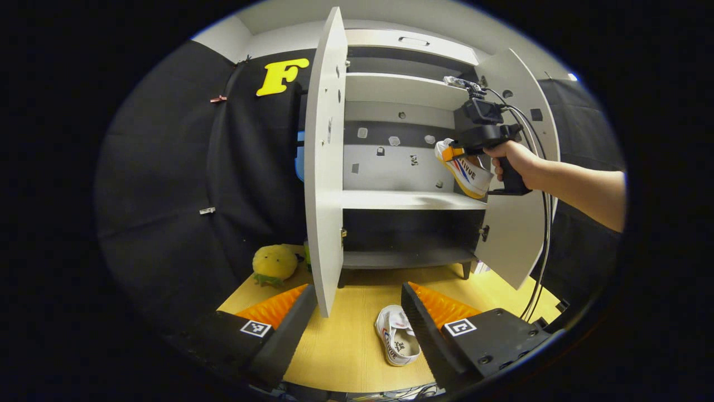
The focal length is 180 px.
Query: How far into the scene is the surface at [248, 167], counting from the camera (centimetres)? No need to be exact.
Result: 77 cm
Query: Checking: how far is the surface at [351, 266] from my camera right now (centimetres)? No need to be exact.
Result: 48 cm
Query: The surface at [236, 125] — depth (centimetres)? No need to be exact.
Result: 72 cm
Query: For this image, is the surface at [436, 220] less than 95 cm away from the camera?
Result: yes
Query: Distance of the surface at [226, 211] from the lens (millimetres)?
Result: 776 mm
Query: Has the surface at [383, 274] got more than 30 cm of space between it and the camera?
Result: yes
